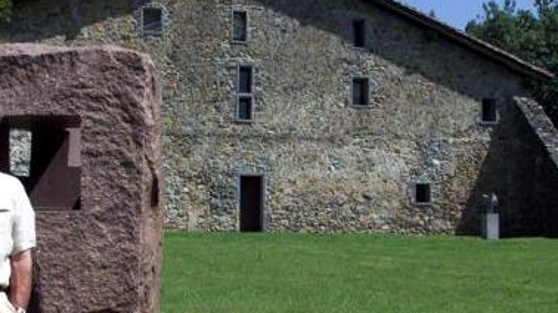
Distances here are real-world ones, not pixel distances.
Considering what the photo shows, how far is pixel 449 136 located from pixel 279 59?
5638 millimetres

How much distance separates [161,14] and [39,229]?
21.1m

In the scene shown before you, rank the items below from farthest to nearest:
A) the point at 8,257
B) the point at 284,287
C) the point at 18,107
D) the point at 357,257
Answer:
the point at 357,257 → the point at 284,287 → the point at 18,107 → the point at 8,257

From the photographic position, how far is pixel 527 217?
2646 cm

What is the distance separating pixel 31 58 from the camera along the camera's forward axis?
4182mm

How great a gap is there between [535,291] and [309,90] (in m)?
14.9

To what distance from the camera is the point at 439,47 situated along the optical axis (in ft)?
86.7

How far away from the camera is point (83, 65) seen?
423 cm

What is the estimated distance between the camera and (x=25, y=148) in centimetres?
2305

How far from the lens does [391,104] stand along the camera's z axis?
26.1 meters

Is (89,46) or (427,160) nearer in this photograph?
(89,46)

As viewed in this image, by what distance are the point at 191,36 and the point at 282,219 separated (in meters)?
5.85

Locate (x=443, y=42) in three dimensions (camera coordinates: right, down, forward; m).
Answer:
(4.96, -3.45, 26.42)

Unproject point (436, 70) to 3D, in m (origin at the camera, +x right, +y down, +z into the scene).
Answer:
(4.73, -2.60, 26.39)

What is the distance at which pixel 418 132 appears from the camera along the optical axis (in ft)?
85.9

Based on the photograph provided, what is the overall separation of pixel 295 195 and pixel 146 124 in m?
21.0

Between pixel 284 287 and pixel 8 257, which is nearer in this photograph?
pixel 8 257

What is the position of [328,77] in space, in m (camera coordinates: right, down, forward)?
(1.45, -2.32, 25.69)

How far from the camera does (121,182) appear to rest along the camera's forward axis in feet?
13.7

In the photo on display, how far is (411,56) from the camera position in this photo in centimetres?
2624

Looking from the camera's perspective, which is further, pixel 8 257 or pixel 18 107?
pixel 18 107

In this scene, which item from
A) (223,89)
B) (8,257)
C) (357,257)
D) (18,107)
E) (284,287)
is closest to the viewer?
(8,257)

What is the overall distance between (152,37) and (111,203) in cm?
2079
